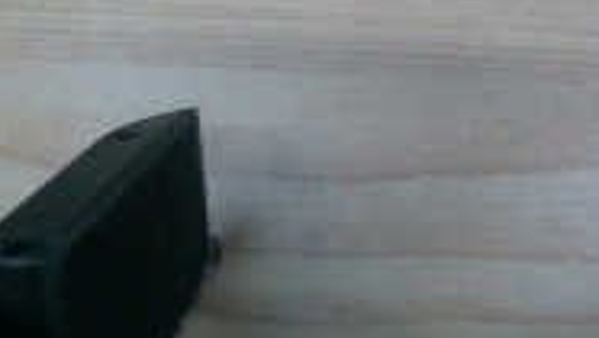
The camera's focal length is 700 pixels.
(1) Measure how far point (278, 304) and point (439, 69) are from each other.
a: 0.045 m
b: 0.080 m
Solution: a
(2) Give the depth of point (275, 262) relative to the camera.
a: 0.104 m
b: 0.056 m
Solution: a
(3) How far from the camera would you say point (281, 88) is?
a: 0.032 m
b: 0.049 m
c: 0.075 m
d: 0.116 m
Solution: d
(4) What's the camera depth reading for point (439, 69)?
a: 0.220 m
b: 0.844 m
c: 0.113 m
d: 0.431 m
Solution: c
